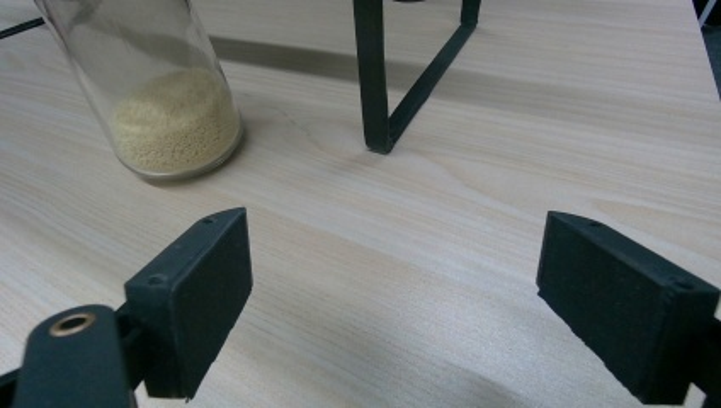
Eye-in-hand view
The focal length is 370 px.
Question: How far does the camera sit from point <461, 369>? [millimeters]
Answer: 86 mm

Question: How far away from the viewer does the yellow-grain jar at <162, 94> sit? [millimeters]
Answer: 126 mm

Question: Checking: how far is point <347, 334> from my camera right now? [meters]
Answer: 0.095 m

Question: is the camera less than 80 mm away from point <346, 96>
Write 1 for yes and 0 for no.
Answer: 0

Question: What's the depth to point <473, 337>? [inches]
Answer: 3.6 in

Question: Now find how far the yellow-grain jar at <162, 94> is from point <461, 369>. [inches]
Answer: 4.9 in

